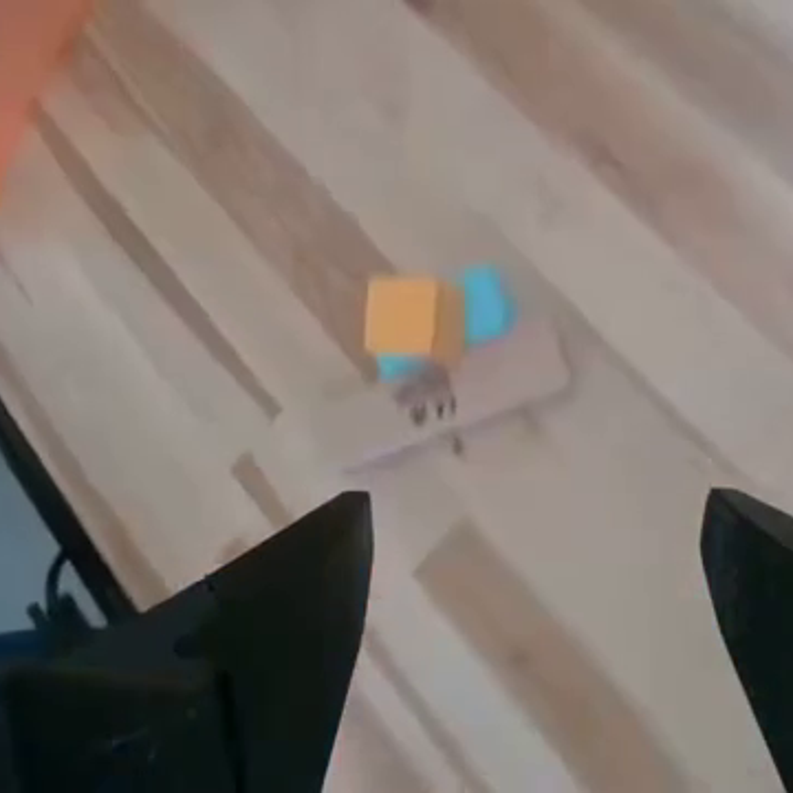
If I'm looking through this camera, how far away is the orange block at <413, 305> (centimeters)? 27.6 cm.
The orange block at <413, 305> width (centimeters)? 3.9 cm.
